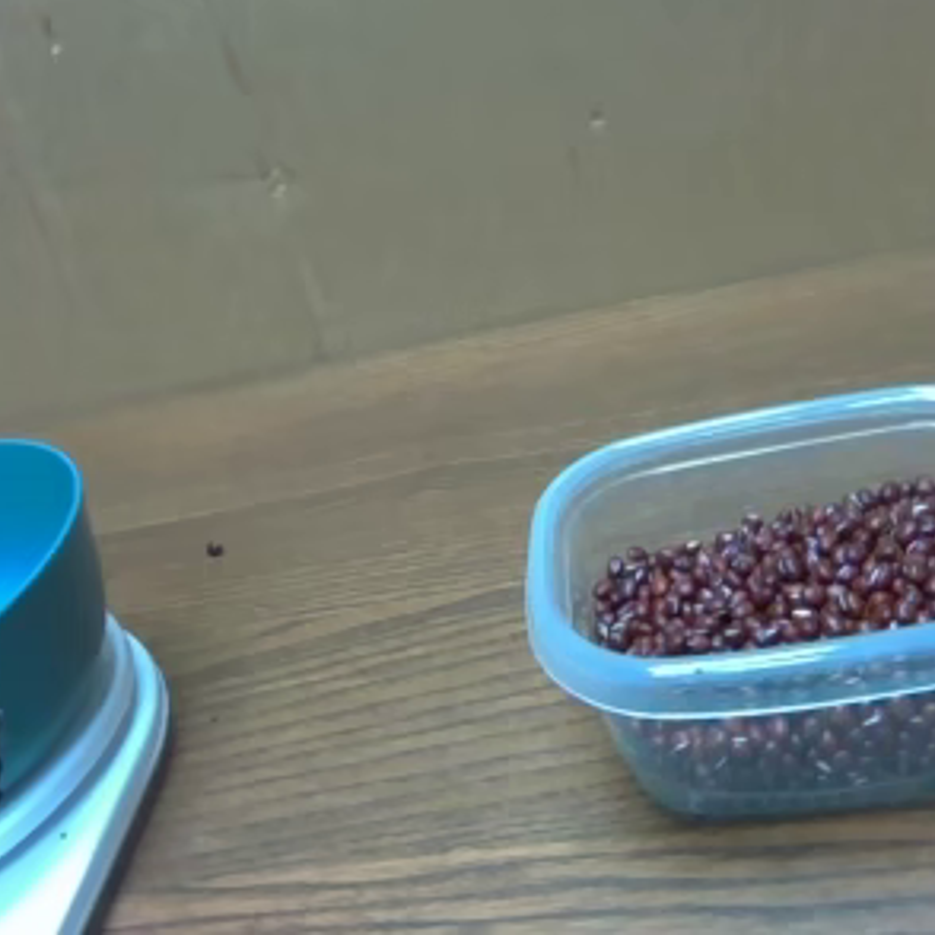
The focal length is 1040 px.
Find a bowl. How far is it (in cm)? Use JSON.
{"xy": [815, 726], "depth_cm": 25.5}
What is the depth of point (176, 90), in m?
0.58
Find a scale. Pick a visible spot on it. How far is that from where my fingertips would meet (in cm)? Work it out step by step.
Where the fingertips would meet: at (497, 737), depth ≈ 9.5 cm
Scale: at (58, 825), depth ≈ 31.4 cm
Ahead = object depth - fingertip depth = 31.4 - 9.5 = 21.9 cm
Right of the fingertips ≈ -13.5 cm
Down from the fingertips ≈ 10.8 cm
Straight-line distance = √(ahead² + right² + down²) = √(21.9² + (-13.5)² + 10.8²) = 27.9 cm
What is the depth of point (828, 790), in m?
0.27
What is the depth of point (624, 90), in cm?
57.1
